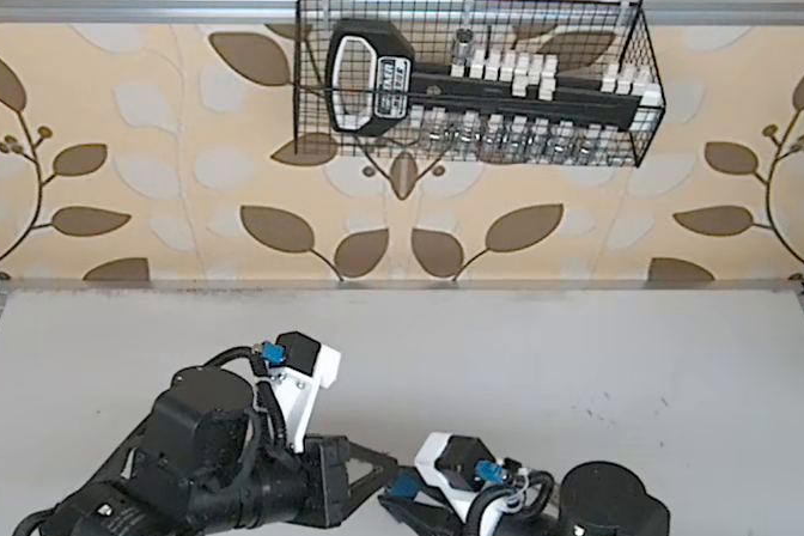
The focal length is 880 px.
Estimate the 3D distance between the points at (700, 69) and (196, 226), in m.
0.657
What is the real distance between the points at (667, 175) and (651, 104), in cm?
30.3
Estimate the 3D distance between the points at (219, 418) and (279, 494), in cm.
9.6
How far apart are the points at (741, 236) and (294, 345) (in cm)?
79.7
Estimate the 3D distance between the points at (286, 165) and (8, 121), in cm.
34.0
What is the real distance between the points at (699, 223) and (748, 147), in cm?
12.4
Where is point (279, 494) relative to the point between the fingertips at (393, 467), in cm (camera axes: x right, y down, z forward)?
-8.7, 1.0, -9.2
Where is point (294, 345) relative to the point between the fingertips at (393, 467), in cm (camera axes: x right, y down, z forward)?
-7.8, -9.9, -5.5
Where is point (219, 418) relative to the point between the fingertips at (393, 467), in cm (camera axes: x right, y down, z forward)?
-12.1, -4.8, -16.0
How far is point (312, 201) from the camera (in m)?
1.156
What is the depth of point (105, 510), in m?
0.558
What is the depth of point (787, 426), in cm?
108.3
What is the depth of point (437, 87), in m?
0.861
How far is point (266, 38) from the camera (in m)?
0.988
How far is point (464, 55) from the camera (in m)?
0.826
